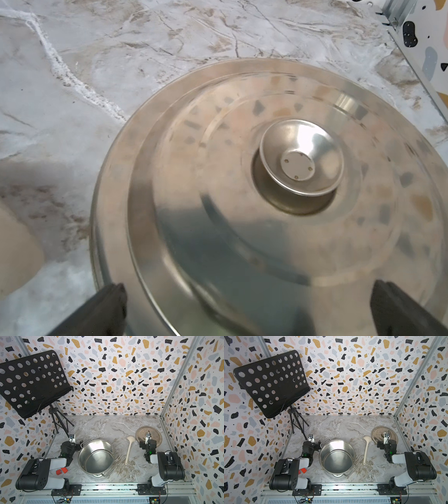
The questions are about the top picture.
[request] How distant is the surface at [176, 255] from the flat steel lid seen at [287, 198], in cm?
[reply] The direct distance between the flat steel lid seen at [287, 198] and the surface at [176, 255] works out to 7.0 centimetres.
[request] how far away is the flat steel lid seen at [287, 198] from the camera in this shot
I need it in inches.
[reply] From where the picture was taken, the flat steel lid seen at [287, 198] is about 6.2 inches away.
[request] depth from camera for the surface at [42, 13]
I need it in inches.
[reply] The distance from the camera to the surface at [42, 13] is 10.9 inches.
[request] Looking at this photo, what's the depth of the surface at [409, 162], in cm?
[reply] The z-distance from the camera to the surface at [409, 162] is 18.9 centimetres.
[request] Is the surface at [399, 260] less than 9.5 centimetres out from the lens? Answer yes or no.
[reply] no
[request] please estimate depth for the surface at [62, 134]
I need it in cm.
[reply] Measured from the camera, the surface at [62, 134] is 20.1 centimetres away.
